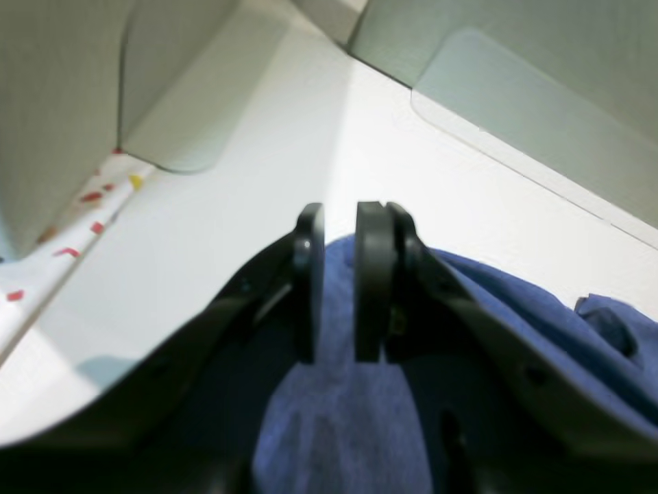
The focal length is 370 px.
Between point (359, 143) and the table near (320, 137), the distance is 4.7cm.
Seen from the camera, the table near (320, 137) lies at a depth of 38.8cm.
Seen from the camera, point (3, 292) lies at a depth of 20.0cm.
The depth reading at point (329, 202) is 33.6cm.
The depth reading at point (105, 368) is 20.0cm.
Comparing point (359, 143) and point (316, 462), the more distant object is point (359, 143).
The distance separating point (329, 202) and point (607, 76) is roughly 42.2cm.
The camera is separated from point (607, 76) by 45.7cm.
